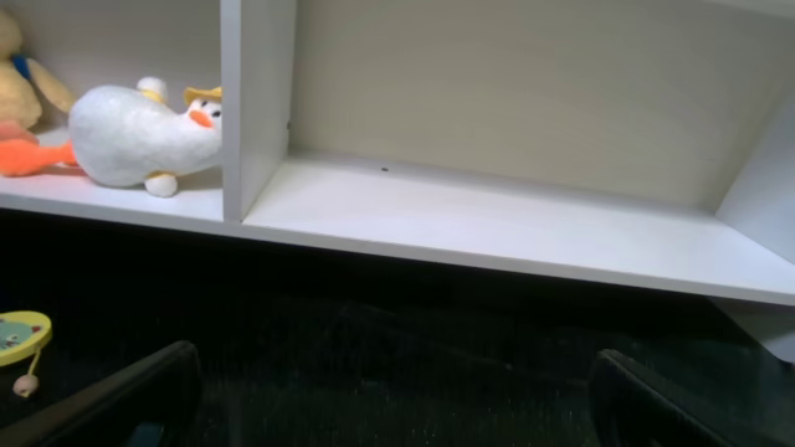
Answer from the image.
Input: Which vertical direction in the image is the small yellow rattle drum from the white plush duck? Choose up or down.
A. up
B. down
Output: B
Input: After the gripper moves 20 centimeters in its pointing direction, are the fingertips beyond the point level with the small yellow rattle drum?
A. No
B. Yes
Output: B
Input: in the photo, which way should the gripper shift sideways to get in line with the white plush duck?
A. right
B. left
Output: B
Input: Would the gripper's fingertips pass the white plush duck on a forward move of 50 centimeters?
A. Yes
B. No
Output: A
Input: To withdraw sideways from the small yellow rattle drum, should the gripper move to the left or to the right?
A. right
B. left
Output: A
